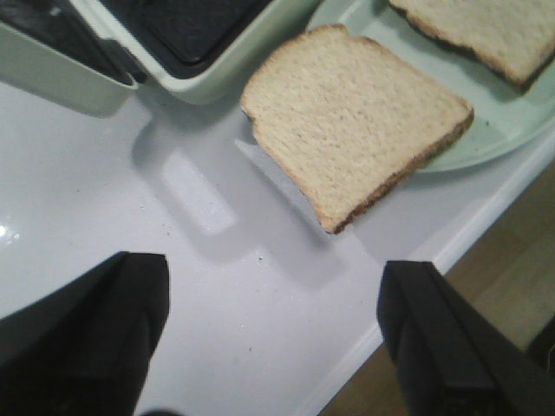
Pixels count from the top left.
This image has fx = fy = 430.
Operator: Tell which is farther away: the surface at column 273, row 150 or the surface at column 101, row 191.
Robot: the surface at column 101, row 191
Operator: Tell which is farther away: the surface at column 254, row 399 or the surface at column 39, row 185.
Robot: the surface at column 39, row 185
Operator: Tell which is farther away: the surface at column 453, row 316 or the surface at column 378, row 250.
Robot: the surface at column 378, row 250
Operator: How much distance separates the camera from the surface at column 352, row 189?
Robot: about 9.9 inches
